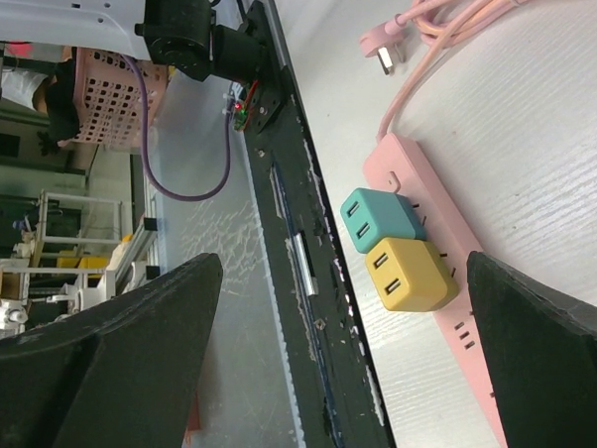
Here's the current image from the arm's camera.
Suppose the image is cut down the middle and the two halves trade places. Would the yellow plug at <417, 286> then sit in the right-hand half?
No.
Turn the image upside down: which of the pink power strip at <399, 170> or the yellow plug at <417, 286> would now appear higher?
The yellow plug.
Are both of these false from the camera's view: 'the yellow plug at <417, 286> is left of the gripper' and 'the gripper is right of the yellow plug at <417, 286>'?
Yes.
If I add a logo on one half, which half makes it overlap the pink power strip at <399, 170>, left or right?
Right.
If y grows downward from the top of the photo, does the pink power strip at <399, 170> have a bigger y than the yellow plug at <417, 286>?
No.
